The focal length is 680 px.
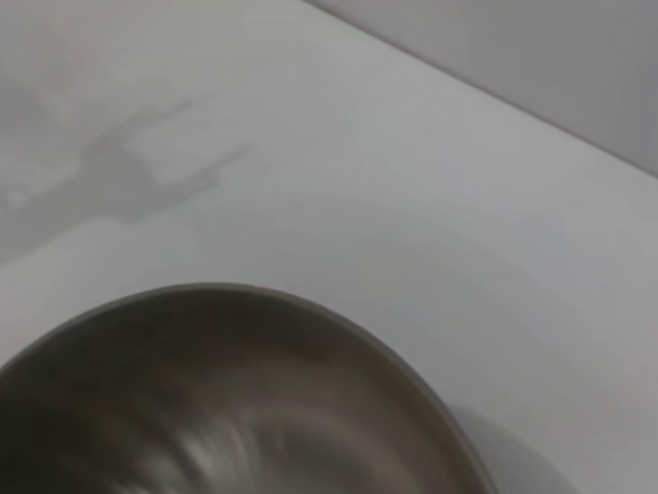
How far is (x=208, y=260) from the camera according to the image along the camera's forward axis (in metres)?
0.431

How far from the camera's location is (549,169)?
44.2 cm

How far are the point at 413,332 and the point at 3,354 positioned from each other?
23.9 cm

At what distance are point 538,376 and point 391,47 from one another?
29.5 centimetres

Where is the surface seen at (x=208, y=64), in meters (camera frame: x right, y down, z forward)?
(-0.097, -0.147, 0.555)

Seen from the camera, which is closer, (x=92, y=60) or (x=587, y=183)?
(x=587, y=183)

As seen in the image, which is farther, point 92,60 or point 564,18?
point 92,60

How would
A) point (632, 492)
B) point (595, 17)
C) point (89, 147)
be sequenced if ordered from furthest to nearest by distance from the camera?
point (89, 147), point (595, 17), point (632, 492)

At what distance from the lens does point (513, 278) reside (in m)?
0.393

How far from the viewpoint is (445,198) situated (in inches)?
17.24

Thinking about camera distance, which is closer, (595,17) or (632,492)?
(632,492)

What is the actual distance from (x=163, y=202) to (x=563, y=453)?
0.956 feet

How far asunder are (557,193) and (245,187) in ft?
0.664

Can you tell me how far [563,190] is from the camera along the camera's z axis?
1.413ft

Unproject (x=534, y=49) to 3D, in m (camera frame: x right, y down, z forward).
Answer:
(0.132, -0.127, 0.443)

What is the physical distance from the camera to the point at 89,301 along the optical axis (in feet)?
1.392

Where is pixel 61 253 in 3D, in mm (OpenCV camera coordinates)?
(-173, 4, 450)

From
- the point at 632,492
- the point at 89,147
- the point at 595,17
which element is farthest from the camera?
the point at 89,147

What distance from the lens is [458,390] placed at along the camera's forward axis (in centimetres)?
35.4

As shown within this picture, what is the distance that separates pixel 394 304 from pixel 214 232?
13.0 centimetres

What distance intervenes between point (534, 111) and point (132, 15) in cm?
36.3

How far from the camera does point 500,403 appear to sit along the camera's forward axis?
1.138ft

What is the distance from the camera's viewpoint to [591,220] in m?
0.413
